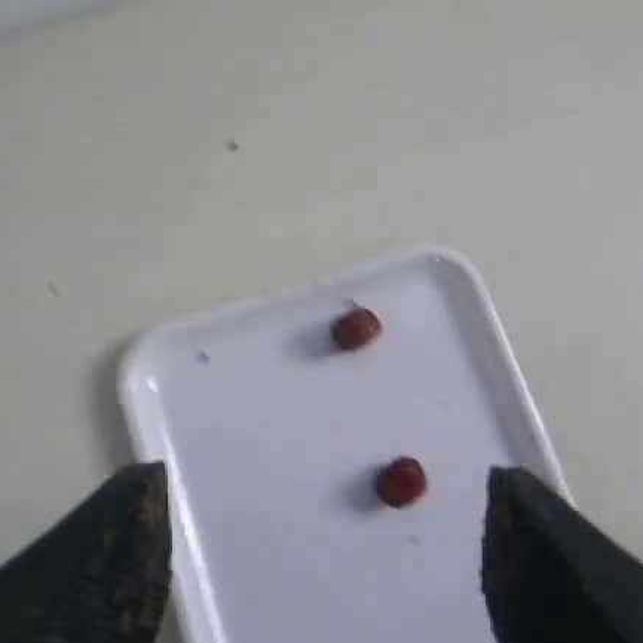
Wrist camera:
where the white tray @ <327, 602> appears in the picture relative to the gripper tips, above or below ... Below
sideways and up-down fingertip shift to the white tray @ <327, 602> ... Left 0.1 centimeters, then down 17.6 centimeters
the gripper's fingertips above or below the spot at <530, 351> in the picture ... Below
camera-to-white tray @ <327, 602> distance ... 35.0 centimeters
